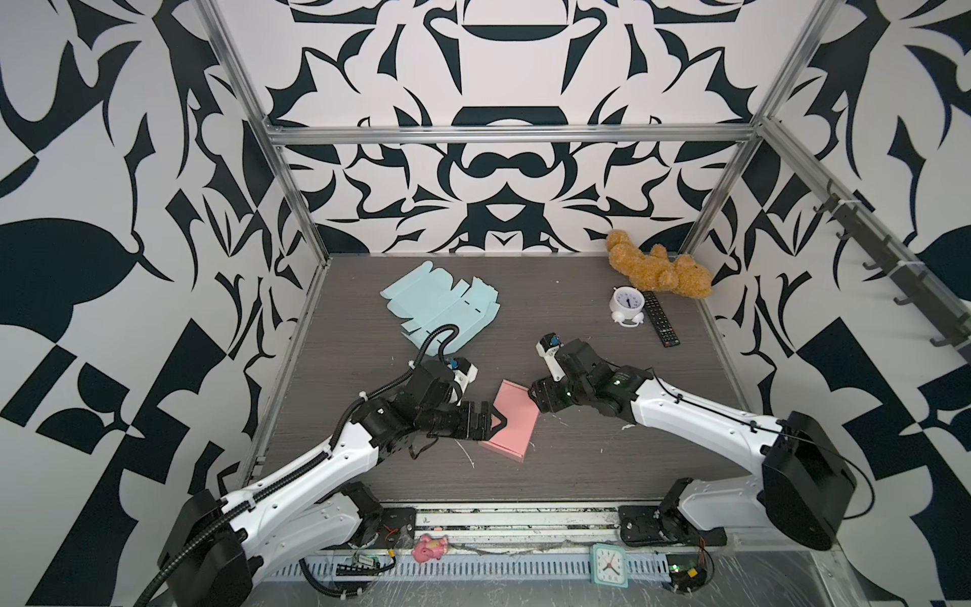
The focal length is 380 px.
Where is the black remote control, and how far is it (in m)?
(668, 336), 1.038 m
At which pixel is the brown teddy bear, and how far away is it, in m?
(655, 269), 1.088 m
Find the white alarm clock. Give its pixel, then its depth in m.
(627, 302), 1.090 m
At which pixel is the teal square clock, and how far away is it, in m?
(609, 562), 0.701 m
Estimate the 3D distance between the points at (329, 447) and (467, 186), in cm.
79.9
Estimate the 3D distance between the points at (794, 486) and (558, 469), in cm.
48.8
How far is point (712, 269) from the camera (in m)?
1.128
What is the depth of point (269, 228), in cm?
99.6
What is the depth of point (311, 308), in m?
1.162
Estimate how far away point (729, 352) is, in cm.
107.8
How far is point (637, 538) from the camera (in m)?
0.741
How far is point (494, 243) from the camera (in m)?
1.254
